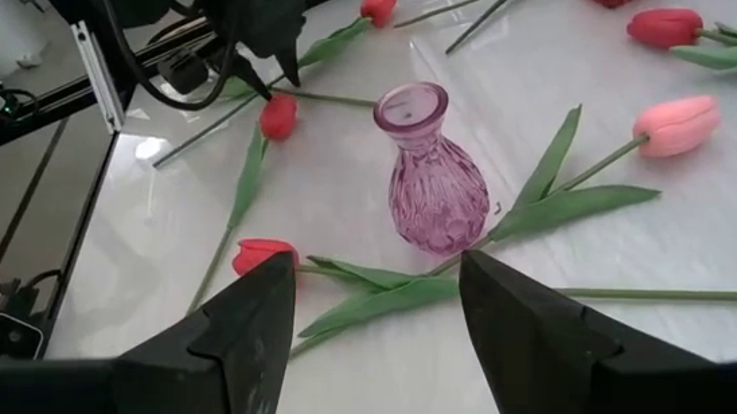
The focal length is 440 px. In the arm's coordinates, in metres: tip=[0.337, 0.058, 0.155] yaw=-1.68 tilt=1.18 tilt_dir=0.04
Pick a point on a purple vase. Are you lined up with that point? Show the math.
Purple vase: pixel (432, 167)
Going straight down, the gripper lands: below the picture
Gap right in the picture: about 0.016 m
Gap up in the picture: about 0.113 m
Picture right, in the arm's axes = (cos(yaw), sin(yaw)) = (cos(-1.68), sin(-1.68)) = (-0.109, -0.994)
Picture up, in the arm's axes = (-sin(yaw), cos(yaw)) = (0.994, -0.109)
Move = gap right * picture right + gap up * picture up = 0.016 * (-0.109, -0.994) + 0.113 * (0.994, -0.109) = (0.111, -0.028) m
Target = tip + move = (0.337, 0.058) + (0.111, -0.028) = (0.448, 0.030) m
Length of the move = sqrt(0.111^2 + (-0.028)^2) = 0.114 m
Lined up (within 0.02 m)? 0.114 >= 0.02, so no
